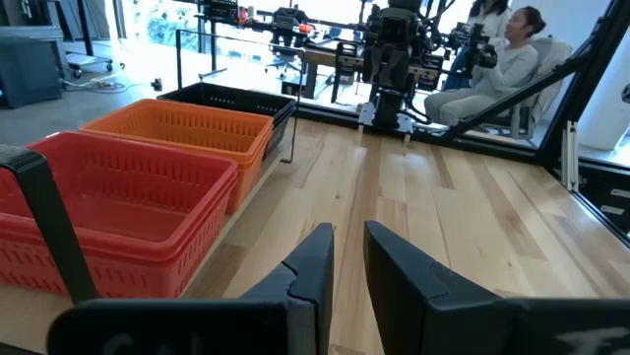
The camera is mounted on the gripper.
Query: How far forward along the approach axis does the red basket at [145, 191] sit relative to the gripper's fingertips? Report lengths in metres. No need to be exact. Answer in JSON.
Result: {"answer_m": 0.17}
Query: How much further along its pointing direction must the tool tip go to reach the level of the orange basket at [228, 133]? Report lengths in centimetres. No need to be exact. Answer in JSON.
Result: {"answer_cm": 27}
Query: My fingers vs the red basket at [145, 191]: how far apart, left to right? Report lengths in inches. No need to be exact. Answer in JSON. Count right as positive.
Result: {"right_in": -7}
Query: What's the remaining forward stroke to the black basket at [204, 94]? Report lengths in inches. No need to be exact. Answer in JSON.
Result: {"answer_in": 16}
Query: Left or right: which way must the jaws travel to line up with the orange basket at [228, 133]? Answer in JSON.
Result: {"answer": "left"}
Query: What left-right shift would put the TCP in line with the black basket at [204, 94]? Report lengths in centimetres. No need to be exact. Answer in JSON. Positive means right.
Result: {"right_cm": -18}
